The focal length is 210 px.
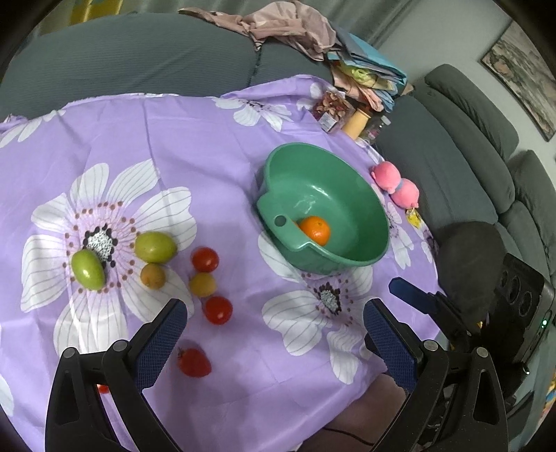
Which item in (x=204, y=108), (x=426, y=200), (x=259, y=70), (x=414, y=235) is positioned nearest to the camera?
(x=204, y=108)

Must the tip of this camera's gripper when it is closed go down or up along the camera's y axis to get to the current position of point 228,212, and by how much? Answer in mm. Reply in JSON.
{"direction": "up", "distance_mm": 65}

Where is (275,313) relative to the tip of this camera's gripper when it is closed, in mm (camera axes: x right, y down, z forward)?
(-2, 44, 84)

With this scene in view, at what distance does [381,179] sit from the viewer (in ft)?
1.832

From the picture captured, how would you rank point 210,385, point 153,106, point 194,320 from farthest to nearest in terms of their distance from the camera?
point 153,106 > point 194,320 > point 210,385

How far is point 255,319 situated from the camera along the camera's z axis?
0.216m

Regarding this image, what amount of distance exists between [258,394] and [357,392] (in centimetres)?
12.1

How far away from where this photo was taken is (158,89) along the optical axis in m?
0.366

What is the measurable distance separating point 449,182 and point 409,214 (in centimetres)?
23.1

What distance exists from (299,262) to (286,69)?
555 mm

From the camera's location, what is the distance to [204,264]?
0.212 m

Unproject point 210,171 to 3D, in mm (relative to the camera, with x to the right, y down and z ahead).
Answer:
(-97, -96, 289)

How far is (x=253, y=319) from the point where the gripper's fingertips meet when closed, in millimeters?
102

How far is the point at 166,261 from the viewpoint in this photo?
0.662 ft

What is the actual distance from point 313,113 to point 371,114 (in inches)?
9.51

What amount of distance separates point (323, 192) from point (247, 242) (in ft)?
0.636

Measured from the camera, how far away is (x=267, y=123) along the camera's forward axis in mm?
415

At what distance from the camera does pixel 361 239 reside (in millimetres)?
338

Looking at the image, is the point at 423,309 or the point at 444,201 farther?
the point at 444,201

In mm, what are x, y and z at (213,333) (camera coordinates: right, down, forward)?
(-63, 95, 192)

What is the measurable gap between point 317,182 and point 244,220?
0.175 meters

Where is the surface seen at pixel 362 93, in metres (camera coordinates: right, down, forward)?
(0.308, -0.521, 0.595)

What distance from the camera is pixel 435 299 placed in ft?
0.531

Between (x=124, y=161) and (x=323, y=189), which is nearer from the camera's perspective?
(x=124, y=161)

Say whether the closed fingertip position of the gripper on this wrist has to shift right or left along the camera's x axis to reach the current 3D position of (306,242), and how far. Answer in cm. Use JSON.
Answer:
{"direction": "right", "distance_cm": 2.9}

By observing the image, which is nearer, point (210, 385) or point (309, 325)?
point (210, 385)

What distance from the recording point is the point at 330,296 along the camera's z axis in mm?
280
